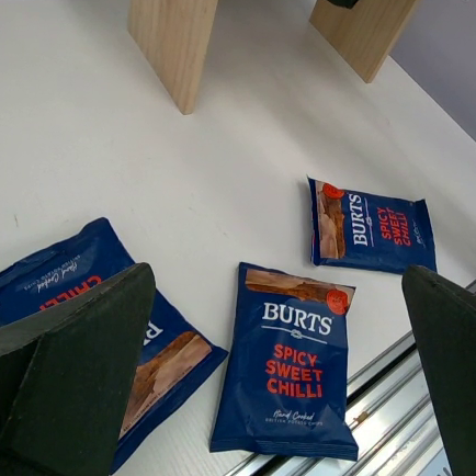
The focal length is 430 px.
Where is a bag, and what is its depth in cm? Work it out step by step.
Location: (283, 392)
Edge pixels: (283, 454), (294, 277)
Apparent size = √((294 - 283)² + (454 - 277)²) = 177 px
True size ≈ 17.4 cm
Distance = focal length × true size / apparent size = 430 × 17.4 / 177 = 42.3 cm
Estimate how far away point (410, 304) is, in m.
0.14
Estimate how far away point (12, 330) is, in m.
0.09
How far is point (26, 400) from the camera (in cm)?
7.5
